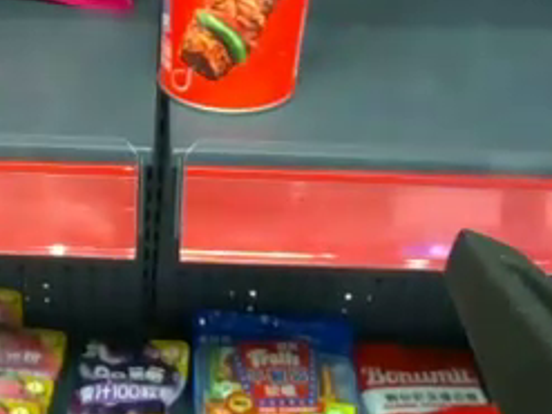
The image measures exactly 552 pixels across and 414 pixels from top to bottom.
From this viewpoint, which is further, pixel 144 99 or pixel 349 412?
pixel 349 412

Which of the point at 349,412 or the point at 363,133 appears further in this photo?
the point at 349,412

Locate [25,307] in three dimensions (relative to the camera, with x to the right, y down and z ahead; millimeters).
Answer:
(-255, 102, 721)

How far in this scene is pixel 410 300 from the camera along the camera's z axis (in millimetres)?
784

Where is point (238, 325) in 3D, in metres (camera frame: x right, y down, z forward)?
(-0.039, 0.118, 0.736)

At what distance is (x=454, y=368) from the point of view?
761mm

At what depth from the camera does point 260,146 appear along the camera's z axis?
323 mm

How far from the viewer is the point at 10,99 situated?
12.95 inches

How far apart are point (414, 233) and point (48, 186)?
15.3 cm

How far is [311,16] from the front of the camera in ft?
1.49

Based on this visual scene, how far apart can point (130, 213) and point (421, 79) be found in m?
0.17

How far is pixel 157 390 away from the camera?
0.68 metres

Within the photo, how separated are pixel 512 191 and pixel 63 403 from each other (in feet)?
1.55

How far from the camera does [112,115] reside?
33.0 centimetres

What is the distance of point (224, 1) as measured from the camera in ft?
1.05

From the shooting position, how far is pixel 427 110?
366 mm

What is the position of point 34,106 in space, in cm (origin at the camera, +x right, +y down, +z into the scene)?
(-11.0, -4.6, 32.8)

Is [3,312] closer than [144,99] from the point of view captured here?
No

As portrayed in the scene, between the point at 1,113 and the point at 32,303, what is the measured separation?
446mm

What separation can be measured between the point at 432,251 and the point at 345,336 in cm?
44.4

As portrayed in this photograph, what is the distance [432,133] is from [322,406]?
39.5 cm
